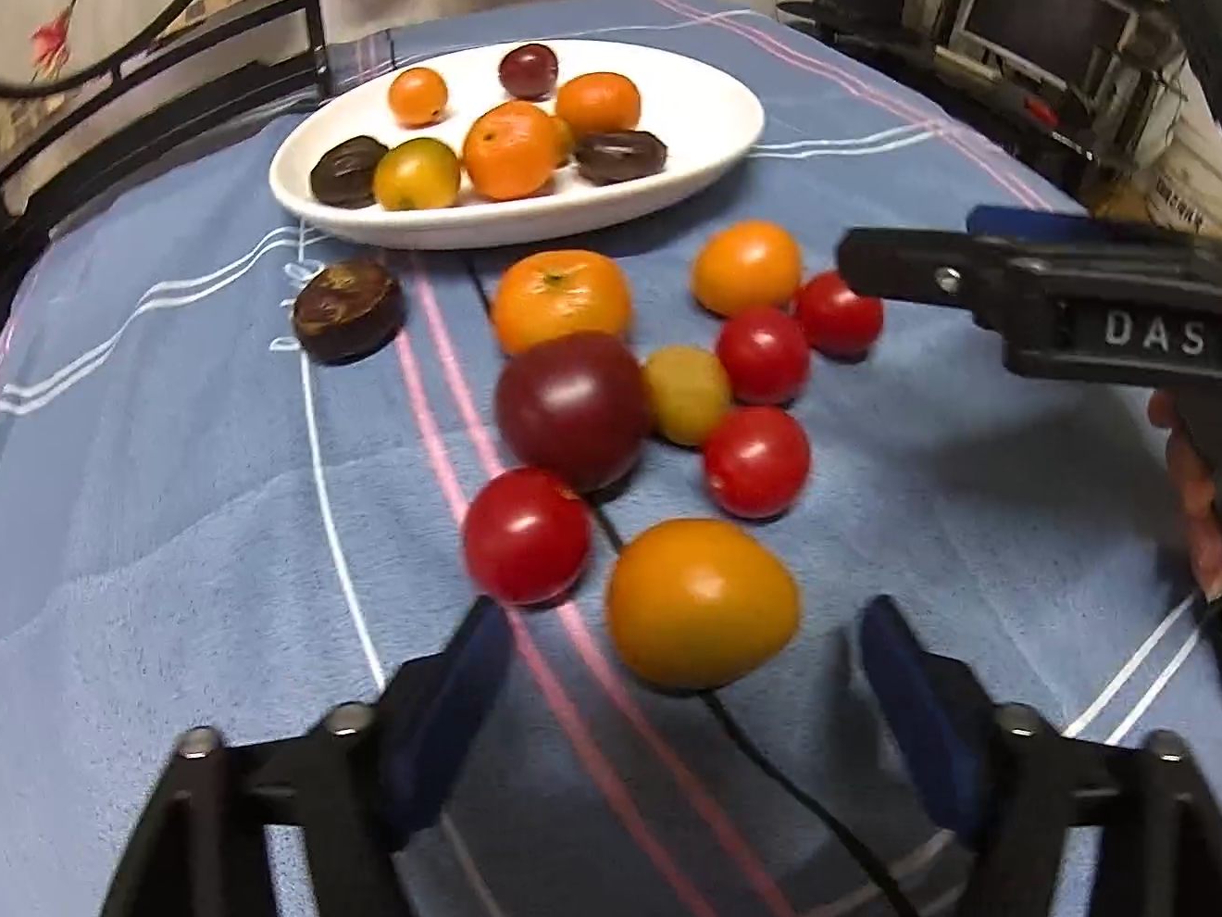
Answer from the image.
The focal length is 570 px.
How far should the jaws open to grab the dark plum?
3.7 cm

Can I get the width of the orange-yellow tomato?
3.7 cm

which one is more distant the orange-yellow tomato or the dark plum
the dark plum

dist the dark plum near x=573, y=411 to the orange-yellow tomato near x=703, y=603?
5.5 cm

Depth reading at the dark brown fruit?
16.1 cm

